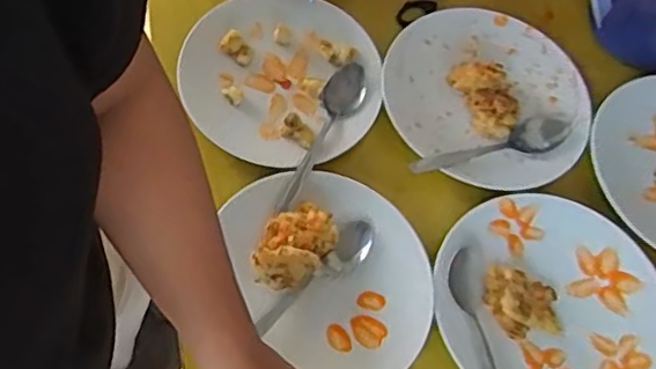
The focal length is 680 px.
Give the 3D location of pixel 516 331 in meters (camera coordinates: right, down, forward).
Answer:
(0.156, 0.125, 0.635)

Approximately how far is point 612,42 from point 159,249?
581 mm

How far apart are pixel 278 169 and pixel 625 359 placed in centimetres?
33.9

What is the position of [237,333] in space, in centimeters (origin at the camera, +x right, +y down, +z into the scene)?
(-6.3, 10.2, 46.8)

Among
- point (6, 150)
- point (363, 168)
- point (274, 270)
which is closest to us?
point (6, 150)

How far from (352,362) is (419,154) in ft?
0.68

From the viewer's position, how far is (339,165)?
654 mm

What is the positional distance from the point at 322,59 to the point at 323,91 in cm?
3.8

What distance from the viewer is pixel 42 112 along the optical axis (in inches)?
11.42

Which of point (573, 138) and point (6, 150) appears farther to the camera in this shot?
point (573, 138)

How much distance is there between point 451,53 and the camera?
2.424ft

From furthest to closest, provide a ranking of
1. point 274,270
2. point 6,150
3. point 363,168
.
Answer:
point 363,168 > point 274,270 > point 6,150

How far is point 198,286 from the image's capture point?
45.4 cm

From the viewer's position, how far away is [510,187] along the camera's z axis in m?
0.69

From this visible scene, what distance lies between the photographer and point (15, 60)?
0.28 meters

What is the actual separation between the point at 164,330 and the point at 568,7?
0.98 meters

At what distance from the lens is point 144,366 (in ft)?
4.39

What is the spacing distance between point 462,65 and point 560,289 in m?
0.23

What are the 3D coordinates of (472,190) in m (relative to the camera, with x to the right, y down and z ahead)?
(0.130, 0.004, 0.676)

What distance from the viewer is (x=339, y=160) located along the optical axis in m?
0.66

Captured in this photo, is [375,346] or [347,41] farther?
[347,41]

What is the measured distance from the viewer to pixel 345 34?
70.9 cm

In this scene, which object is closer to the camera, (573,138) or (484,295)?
(484,295)
